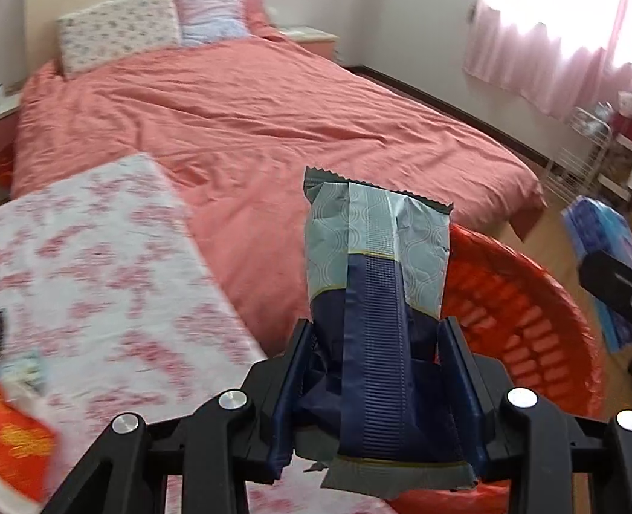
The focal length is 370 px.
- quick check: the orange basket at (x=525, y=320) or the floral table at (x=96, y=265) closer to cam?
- The floral table
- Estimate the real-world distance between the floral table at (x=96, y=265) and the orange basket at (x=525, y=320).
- 0.443 m
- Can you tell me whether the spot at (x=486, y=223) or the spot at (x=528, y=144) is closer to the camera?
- The spot at (x=486, y=223)
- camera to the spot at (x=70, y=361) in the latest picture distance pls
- 0.229 m
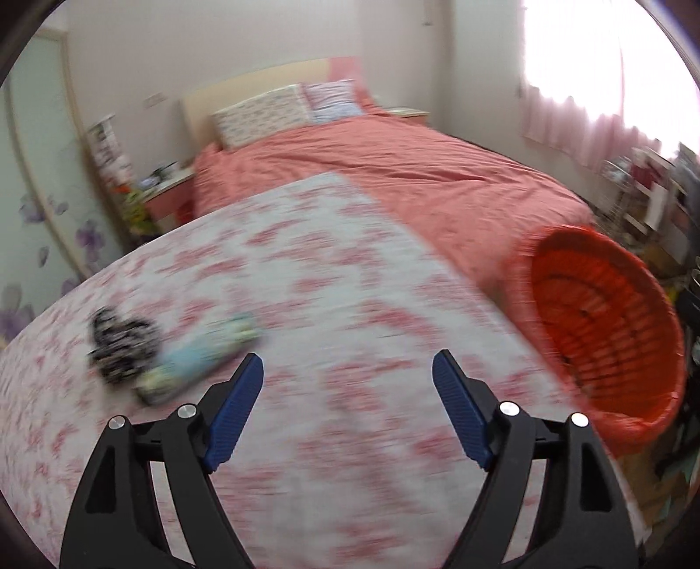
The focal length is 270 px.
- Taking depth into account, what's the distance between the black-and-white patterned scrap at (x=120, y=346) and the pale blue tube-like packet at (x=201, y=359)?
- 0.083 m
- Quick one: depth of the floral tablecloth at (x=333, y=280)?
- 0.248 m
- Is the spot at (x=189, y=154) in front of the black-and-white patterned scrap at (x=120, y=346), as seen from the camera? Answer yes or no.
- No
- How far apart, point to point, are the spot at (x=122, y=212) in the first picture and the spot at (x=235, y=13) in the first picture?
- 2.096 m
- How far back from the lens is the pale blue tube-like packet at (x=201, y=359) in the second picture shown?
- 0.186 m
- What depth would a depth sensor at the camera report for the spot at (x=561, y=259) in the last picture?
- 0.298 m
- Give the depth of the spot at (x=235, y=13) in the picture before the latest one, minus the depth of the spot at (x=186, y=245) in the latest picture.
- 1.545 m
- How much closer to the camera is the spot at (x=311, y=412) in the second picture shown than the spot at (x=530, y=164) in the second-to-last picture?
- 1.935 m
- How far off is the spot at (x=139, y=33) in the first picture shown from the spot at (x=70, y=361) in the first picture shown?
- 1.967 m
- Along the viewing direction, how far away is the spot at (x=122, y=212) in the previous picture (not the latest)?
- 0.351 m
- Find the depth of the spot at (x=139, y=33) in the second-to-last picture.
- 1.553 m
